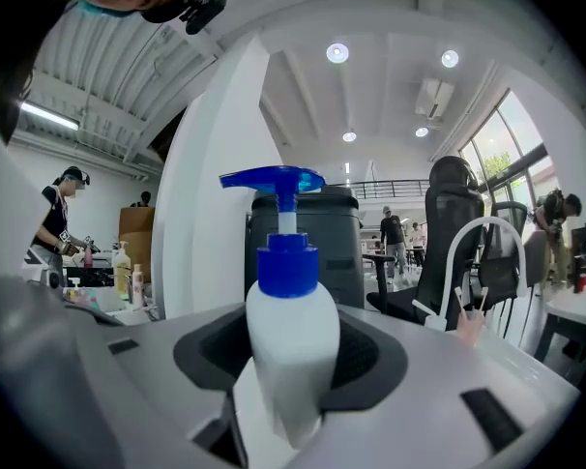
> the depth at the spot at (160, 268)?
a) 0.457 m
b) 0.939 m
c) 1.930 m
b
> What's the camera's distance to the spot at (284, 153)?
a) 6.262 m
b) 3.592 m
a
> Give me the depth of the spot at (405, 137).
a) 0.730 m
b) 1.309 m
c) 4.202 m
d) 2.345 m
c
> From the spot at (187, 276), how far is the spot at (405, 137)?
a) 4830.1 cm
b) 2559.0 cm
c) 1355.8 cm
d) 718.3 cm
d
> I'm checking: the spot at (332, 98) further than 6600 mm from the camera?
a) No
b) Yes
a
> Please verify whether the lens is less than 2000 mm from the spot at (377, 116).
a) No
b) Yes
a
